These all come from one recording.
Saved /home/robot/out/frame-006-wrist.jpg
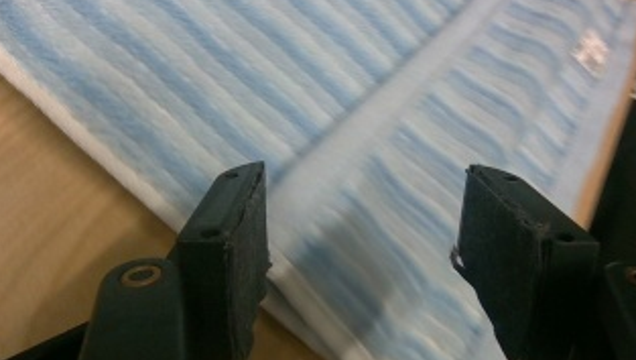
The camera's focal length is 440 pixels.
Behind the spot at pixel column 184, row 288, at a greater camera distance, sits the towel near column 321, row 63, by 0.090 m.
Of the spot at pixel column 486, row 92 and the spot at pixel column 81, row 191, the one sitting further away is the spot at pixel column 486, row 92.
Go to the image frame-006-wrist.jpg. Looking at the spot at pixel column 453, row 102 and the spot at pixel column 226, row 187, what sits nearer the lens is the spot at pixel column 226, row 187.
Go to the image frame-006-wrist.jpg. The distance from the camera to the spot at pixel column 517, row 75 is 0.194 m.
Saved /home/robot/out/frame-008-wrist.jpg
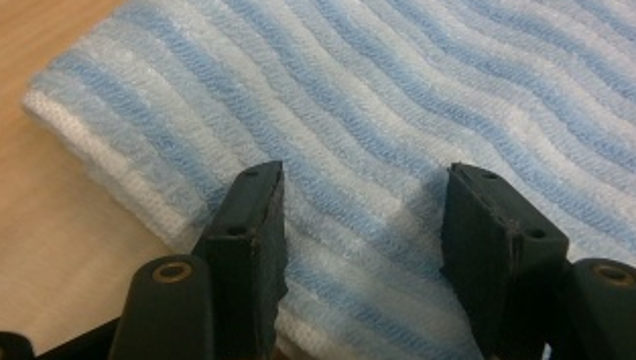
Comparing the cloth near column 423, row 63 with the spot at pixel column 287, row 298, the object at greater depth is the cloth near column 423, row 63.
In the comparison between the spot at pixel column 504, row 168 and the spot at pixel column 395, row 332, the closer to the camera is the spot at pixel column 395, row 332.
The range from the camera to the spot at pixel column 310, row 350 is 0.088 m.
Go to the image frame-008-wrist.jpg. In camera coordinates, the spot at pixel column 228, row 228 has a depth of 0.073 m.
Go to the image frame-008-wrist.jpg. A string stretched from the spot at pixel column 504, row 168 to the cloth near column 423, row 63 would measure 0.038 m.
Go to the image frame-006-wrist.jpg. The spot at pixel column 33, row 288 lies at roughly 0.108 m from the camera.
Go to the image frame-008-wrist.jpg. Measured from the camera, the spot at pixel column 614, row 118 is 0.125 m away.
